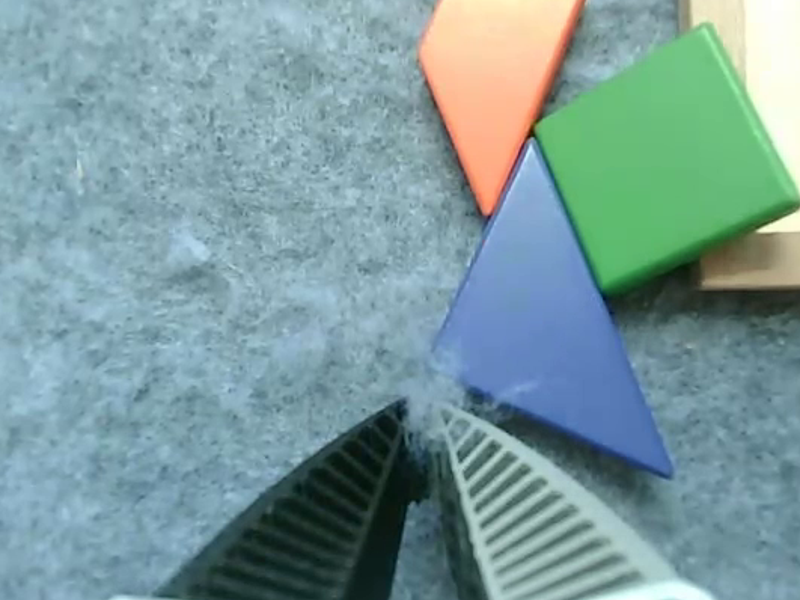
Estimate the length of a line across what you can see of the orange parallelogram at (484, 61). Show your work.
Actual size ~ 2.6 cm
Endpoints: (423, 35), (549, 90)
Size in pixels = sqrt((549 - 423)**2 + (90 - 35)**2) = 137 px
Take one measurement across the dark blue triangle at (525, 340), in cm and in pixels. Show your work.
Actual size ~ 3.0 cm
Endpoints: (451, 373), (605, 306)
Size in pixels = sqrt((605 - 451)**2 + (373 - 306)**2) = 168 px
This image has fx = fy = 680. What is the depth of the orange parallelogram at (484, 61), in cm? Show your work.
Distance = focal length * actual size / size in pixels = 680 * 2.6 / 137 = 12.9 cm
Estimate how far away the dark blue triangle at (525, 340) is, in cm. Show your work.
Distance = focal length * actual size / size in pixels = 680 * 3.0 / 168 = 12.1 cm
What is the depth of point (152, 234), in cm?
13.8
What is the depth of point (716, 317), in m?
0.129
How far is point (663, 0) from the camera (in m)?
0.133
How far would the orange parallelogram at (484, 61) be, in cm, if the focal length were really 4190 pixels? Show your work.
Distance = focal length * actual size / size in pixels = 4190 * 2.6 / 137 = 79.5 cm
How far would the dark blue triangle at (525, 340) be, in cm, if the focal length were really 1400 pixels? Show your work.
Distance = focal length * actual size / size in pixels = 1400 * 3.0 / 168 = 25.0 cm
